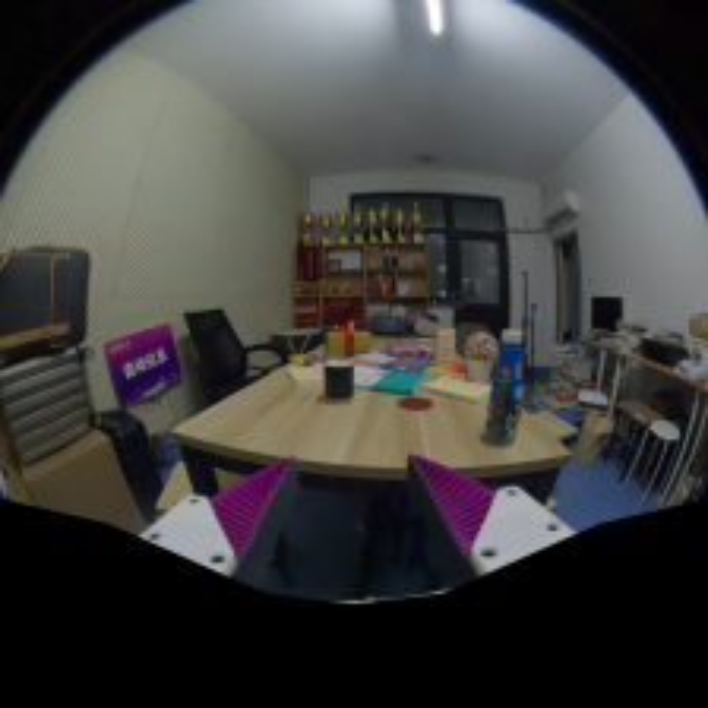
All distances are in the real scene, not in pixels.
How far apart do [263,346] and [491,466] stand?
1870mm

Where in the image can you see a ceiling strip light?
[434, 17]

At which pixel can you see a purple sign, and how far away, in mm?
(143, 365), 1369 mm

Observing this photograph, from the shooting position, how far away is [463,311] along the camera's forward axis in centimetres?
370.5

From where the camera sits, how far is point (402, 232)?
3.492 meters

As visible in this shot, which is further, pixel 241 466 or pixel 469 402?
pixel 469 402

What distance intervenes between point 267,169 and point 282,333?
1.997m

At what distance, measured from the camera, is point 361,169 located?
11.097ft

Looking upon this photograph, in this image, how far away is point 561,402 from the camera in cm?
176.6

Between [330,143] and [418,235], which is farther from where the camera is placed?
[418,235]

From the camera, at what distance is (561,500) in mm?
1055

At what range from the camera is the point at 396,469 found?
1.327 ft

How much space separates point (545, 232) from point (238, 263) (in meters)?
4.203

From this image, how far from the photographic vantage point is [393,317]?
2.862m

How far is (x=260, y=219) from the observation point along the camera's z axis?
264.6 cm

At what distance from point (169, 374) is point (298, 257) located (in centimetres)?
263.5

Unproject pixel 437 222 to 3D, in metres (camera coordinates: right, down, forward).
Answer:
(1.172, -1.853, 3.521)

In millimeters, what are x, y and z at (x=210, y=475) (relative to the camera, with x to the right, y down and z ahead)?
(-307, 260, 481)

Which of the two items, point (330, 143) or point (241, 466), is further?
point (330, 143)
